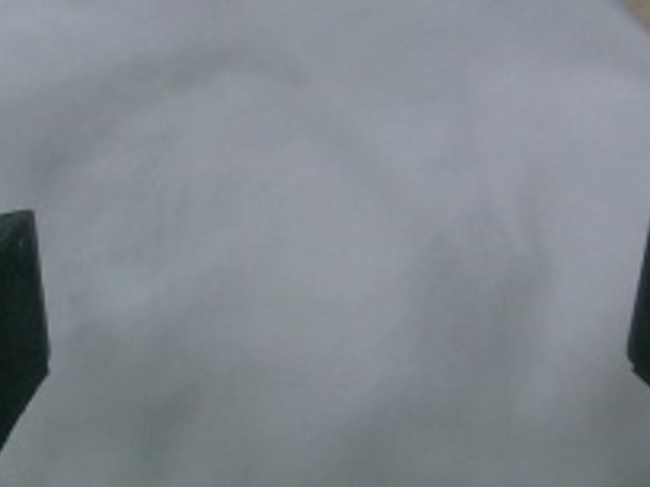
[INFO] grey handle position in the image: Not in this picture.
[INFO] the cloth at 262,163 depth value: 14 cm.
